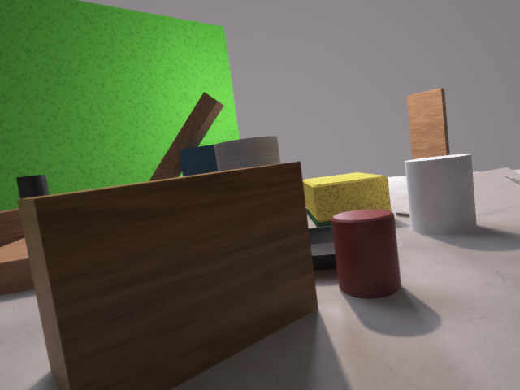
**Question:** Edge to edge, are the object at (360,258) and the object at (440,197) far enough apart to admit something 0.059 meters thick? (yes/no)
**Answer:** Yes

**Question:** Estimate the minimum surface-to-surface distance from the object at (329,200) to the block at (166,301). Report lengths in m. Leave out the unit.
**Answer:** 0.136

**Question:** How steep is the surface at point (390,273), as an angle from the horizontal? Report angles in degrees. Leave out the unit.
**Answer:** 90

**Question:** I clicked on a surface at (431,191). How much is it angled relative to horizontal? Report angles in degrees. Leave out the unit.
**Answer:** 90

